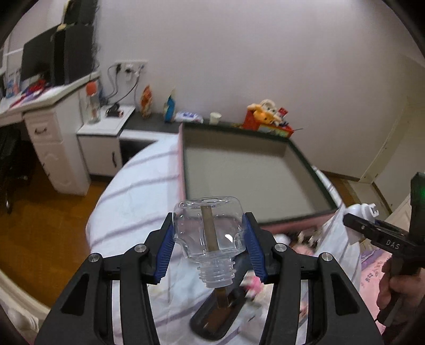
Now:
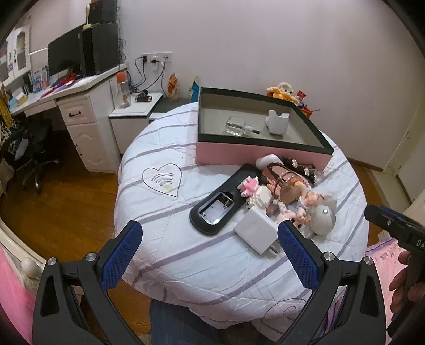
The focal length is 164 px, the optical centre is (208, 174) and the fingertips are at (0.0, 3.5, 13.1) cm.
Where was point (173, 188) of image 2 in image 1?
[161, 291]
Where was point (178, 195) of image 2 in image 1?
[170, 299]
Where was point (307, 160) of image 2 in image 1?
[310, 224]
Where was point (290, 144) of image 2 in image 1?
[297, 218]
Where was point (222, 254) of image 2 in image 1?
out of view
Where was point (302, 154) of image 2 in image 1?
[308, 222]
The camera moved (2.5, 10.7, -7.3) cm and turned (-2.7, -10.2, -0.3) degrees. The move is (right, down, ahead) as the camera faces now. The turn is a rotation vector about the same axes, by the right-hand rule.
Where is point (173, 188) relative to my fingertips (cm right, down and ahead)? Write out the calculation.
In image 1: (161, 291)
Lens distortion: too large to triangulate
Depth by eye ≈ 23.6 cm
Right of the camera ≈ -5.2 cm
Down from the camera ≈ 2.0 cm
Offset = (right, down, depth) - fingertips = (-5.2, 2.0, 23.6) - (0.0, 3.5, 13.1) = (-5.2, -1.5, 10.5) cm
Would closing now pinch that exact spot? no
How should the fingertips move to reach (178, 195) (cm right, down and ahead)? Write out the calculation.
In image 1: (170, 299)
Lens distortion: too large to triangulate
Depth by eye ≈ 22.9 cm
Right of the camera = (x - centre x) * depth / focal length = (178 - 208) * 22.9 / 164 = -4.2 cm
Down from the camera = (y - centre y) * depth / focal length = (195 - 174) * 22.9 / 164 = 2.9 cm
Offset = (right, down, depth) - fingertips = (-4.2, 2.9, 22.9) - (0.0, 3.5, 13.1) = (-4.2, -0.6, 9.8) cm
Would closing now pinch that exact spot? no
